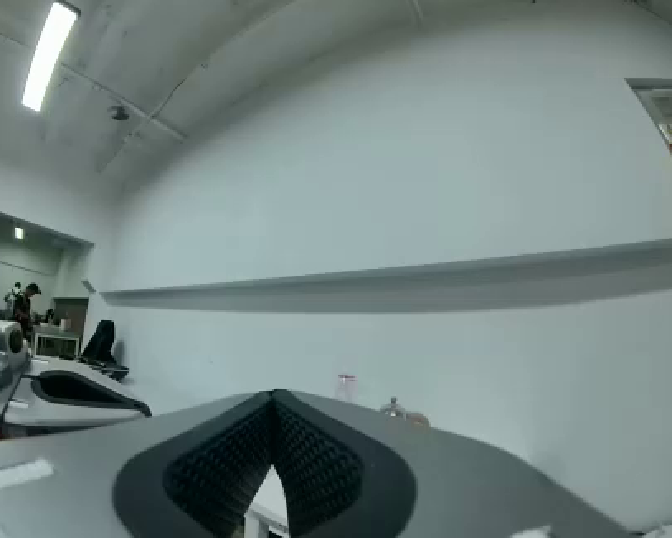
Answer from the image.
Operator: What's the spatial distance between point column 459, row 261 and point column 458, row 400? Give it in metres.
Robot: ~0.506 m
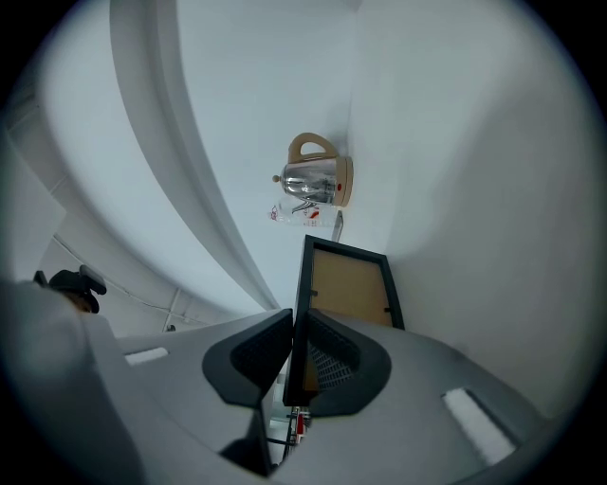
Operator: What's the spatial distance between point column 429, row 200 and point column 214, row 249? Give it in metres.
Robot: ~0.995 m
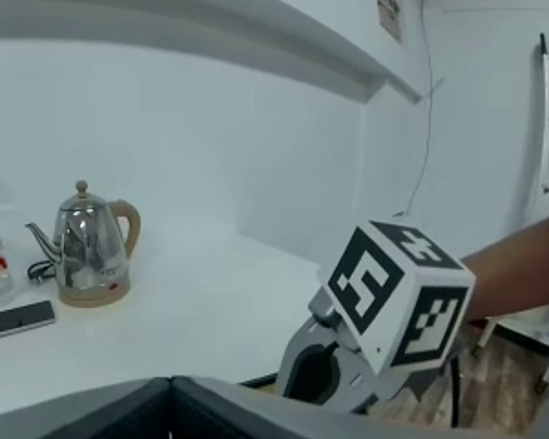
Operator: What's the spatial distance between point column 372, row 26 and point column 307, row 299? Give it in metres.
Robot: ~1.142 m
